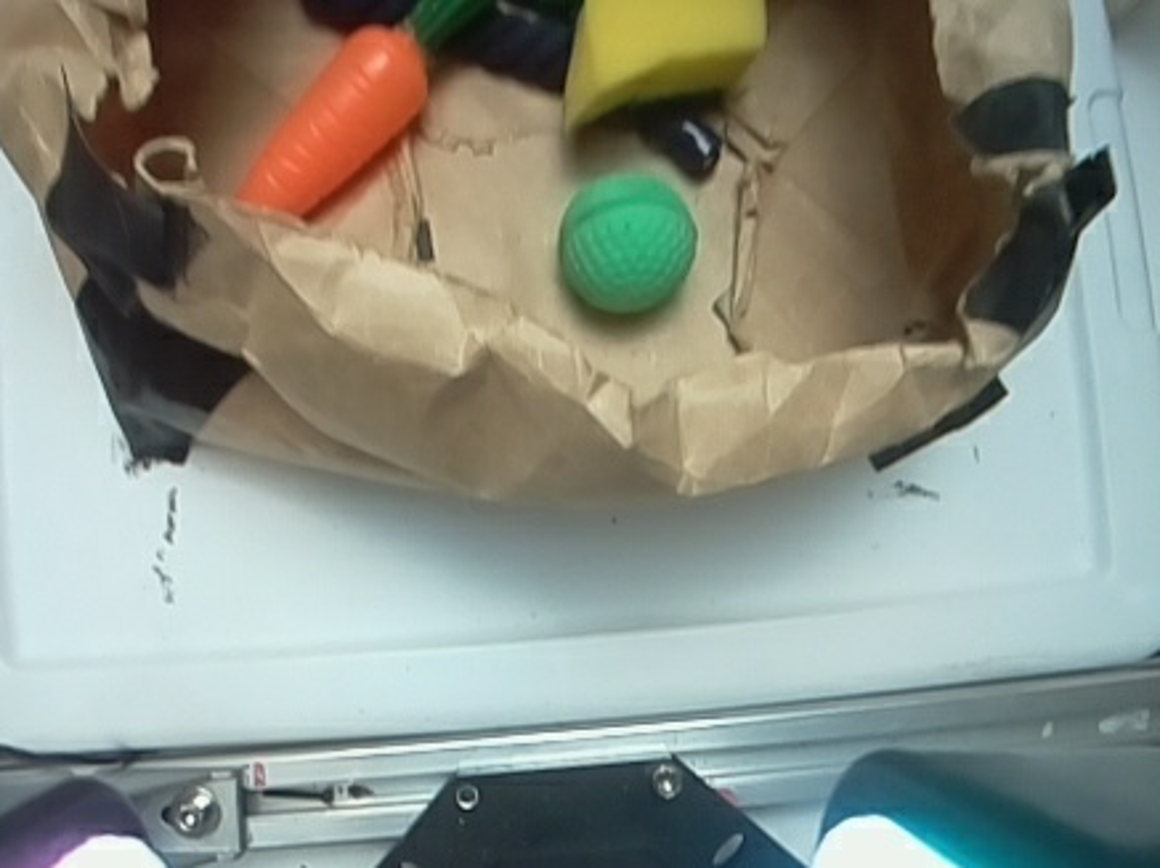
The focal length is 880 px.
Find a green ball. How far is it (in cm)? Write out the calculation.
Position in the image: (627, 245)
Edge pixels: (627, 173), (627, 317)
Apparent size = 317 - 173 = 144 px
Physical size ≈ 4.0 cm
Depth = focal length × physical size / apparent size = 880 × 4.0 / 144 = 24.4 cm
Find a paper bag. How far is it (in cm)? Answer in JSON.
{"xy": [449, 378], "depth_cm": 16.8}
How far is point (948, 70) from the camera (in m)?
0.188
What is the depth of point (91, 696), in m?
0.269
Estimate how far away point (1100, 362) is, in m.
0.265
